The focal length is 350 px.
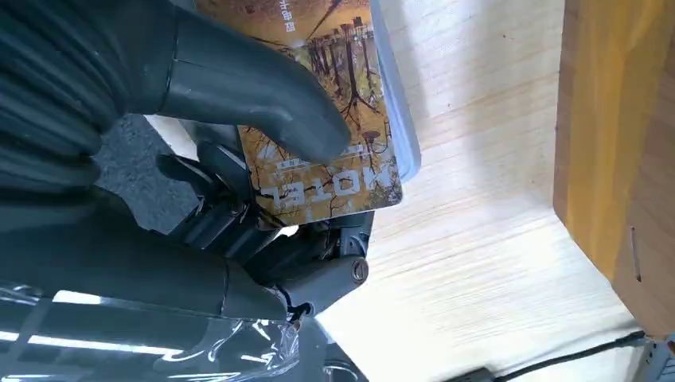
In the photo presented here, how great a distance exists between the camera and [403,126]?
0.598 feet

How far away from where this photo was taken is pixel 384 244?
0.913 feet

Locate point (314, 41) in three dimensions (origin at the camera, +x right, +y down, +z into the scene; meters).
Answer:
(-0.008, -0.052, 0.118)

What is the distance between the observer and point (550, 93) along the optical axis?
0.205m

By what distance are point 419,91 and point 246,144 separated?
0.378 feet

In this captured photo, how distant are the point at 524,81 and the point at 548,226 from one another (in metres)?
0.131

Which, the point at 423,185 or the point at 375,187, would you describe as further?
the point at 423,185

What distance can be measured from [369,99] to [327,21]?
0.097 feet

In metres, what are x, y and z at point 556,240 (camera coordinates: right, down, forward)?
(0.181, 0.039, 0.283)

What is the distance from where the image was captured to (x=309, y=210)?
0.138m

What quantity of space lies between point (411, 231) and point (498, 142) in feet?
0.301

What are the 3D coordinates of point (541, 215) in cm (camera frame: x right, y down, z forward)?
(15.8, 1.7, 26.6)

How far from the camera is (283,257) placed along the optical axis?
14.1cm

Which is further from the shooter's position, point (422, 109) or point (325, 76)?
point (422, 109)

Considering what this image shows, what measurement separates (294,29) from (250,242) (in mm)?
83

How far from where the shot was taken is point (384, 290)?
1.026 feet

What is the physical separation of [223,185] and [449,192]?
164 mm

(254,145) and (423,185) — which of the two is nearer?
(254,145)

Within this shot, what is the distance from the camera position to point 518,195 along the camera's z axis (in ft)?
0.828

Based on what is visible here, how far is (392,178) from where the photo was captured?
0.133m

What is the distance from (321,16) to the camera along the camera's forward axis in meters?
0.116
